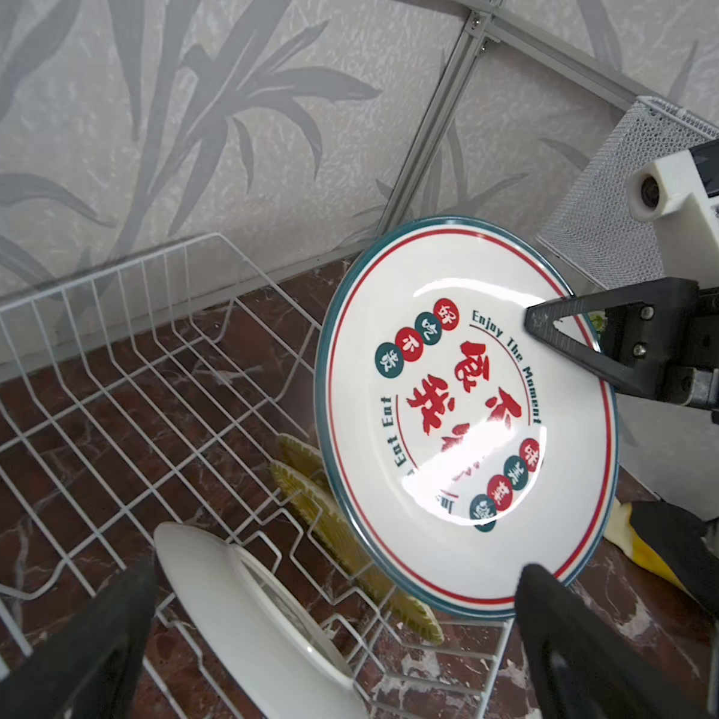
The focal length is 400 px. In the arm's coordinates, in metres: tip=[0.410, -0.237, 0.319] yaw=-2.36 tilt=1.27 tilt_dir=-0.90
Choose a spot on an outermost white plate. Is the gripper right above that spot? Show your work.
Outermost white plate: pixel (465, 428)
Spot straight below the gripper: (247, 680)
Offset right in the picture ≈ 0.096 m
Offset up in the picture ≈ 0.101 m
Picture right, in the arm's axes = (cos(yaw), sin(yaw)) = (cos(-2.36), sin(-2.36)) = (-0.710, -0.704)
Picture up, in the arm's axes = (-sin(yaw), cos(yaw)) = (0.704, -0.710)
Move = offset right × picture right + offset up × picture up = 0.096 × (-0.710, -0.704) + 0.101 × (0.704, -0.710) = (0.003, -0.139) m
Goal = tip + move = (0.410, -0.237) + (0.003, -0.139) = (0.413, -0.376) m
Length of the move = √(0.003² + (-0.139)²) = 0.139 m
Lined up (within 0.02 m)? 0.139 ≥ 0.02, so no
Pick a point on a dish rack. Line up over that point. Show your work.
Dish rack: pixel (114, 398)
Spot straight below the gripper: (247, 680)
Offset right in the picture ≈ -0.151 m
Offset up in the picture ≈ 0.246 m
Picture right, in the arm's axes = (cos(yaw), sin(yaw)) = (cos(-2.36), sin(-2.36)) = (-0.710, -0.704)
Picture up, in the arm's axes = (-sin(yaw), cos(yaw)) = (0.704, -0.710)
Move = offset right × picture right + offset up × picture up = -0.151 × (-0.710, -0.704) + 0.246 × (0.704, -0.710) = (0.280, -0.068) m
Goal = tip + move = (0.410, -0.237) + (0.280, -0.068) = (0.690, -0.305) m
Length of the move = √(0.280² + (-0.068)²) = 0.288 m
Lined up already (within 0.02 m)? 0.288 ≥ 0.02, so no
